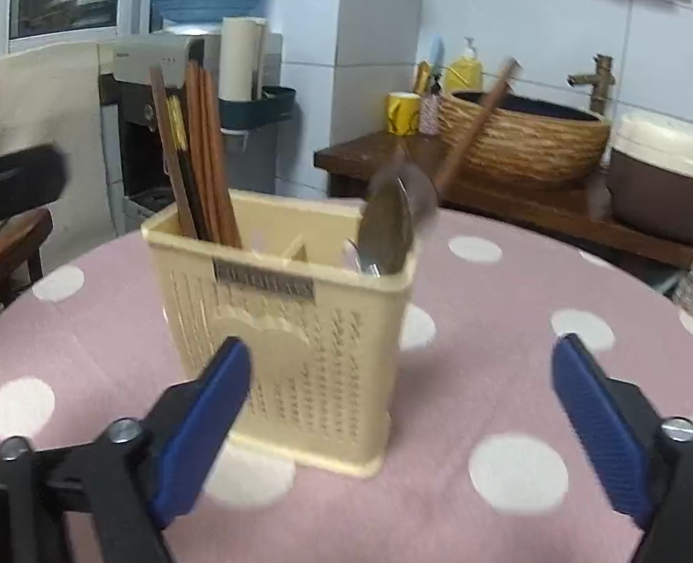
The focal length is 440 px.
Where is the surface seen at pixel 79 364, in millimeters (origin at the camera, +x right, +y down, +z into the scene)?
(-238, 80, 334)

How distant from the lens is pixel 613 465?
0.073m

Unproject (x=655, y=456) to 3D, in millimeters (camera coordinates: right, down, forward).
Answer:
(57, 36, 64)

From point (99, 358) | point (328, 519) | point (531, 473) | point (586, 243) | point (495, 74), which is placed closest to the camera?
point (328, 519)

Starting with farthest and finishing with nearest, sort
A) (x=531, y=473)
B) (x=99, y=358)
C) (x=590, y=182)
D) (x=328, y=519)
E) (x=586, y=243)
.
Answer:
(x=590, y=182), (x=586, y=243), (x=99, y=358), (x=531, y=473), (x=328, y=519)

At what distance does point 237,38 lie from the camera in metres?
0.733

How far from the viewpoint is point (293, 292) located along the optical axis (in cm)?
20.3

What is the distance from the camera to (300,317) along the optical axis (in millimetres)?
210

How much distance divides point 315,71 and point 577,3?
0.701 m

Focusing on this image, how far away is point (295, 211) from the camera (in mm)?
260

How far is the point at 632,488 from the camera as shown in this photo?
0.064 metres

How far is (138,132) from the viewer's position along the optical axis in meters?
0.946

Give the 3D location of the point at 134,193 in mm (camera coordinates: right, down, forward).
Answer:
(-563, -211, 1048)

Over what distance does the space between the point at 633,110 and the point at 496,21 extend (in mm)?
444

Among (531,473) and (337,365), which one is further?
(531,473)

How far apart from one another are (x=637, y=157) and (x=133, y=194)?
1135mm

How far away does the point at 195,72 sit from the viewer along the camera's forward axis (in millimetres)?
243

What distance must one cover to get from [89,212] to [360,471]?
1.046 metres

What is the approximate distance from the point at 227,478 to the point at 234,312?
0.124 metres

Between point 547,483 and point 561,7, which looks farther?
point 561,7

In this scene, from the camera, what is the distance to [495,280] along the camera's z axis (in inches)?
19.32

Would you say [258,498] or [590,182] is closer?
[258,498]

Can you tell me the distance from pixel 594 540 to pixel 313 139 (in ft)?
3.164
